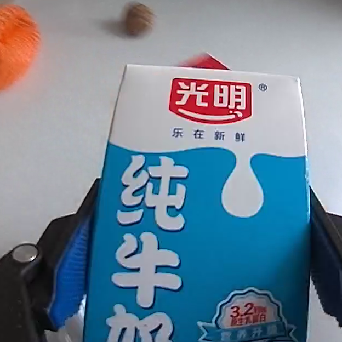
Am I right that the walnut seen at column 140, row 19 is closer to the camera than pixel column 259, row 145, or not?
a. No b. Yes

a

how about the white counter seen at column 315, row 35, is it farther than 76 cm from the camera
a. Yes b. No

b

